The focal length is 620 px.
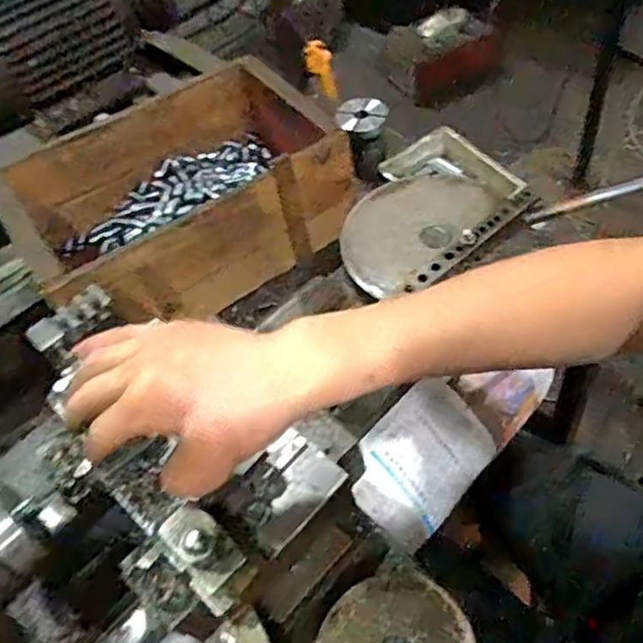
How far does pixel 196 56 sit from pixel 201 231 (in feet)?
2.03

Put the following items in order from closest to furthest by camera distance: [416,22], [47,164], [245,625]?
[245,625] → [47,164] → [416,22]

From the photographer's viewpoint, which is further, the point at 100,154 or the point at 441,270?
the point at 100,154

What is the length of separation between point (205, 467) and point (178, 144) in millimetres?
634

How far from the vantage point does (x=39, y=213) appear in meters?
0.84

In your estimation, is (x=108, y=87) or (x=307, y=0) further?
(x=307, y=0)

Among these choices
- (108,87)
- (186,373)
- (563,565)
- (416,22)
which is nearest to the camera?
(186,373)

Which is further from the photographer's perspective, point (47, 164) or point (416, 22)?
point (416, 22)

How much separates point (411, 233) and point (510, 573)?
0.35m

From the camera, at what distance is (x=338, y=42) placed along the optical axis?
7.998 feet

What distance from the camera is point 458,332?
33.6 centimetres

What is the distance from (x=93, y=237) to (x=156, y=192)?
98mm

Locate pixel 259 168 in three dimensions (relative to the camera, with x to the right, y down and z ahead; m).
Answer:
(-0.082, -0.219, 0.888)

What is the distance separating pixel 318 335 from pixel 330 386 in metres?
0.03

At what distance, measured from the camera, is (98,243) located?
846mm

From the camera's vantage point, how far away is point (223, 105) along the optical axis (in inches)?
33.99

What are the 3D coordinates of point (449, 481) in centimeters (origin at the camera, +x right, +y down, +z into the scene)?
(13.1, 15.8, 61.9)

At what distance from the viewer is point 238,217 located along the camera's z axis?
2.295ft

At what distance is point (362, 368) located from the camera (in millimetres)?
341

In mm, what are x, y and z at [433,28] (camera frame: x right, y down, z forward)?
(423, -1100, 2221)

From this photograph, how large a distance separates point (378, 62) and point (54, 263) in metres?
2.05

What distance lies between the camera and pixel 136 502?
45.4 cm

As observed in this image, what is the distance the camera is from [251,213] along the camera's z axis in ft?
2.32
